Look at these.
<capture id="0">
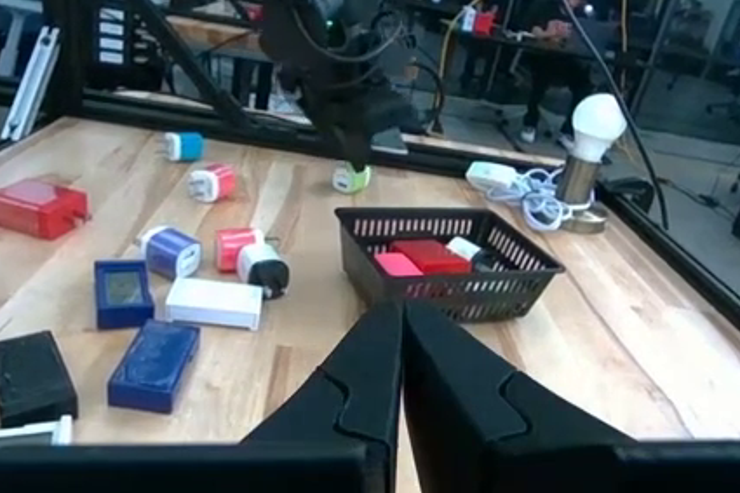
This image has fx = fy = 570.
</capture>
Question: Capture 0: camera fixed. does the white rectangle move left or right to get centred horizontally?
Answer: Right.

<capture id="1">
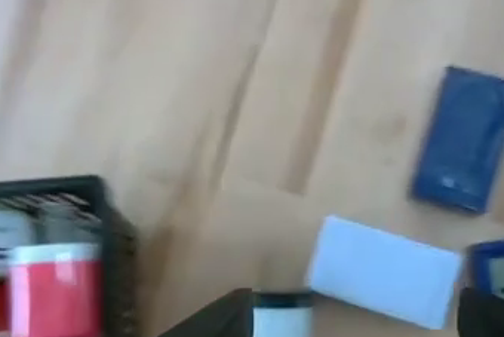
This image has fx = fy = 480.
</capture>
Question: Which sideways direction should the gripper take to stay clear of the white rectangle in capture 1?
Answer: Left.

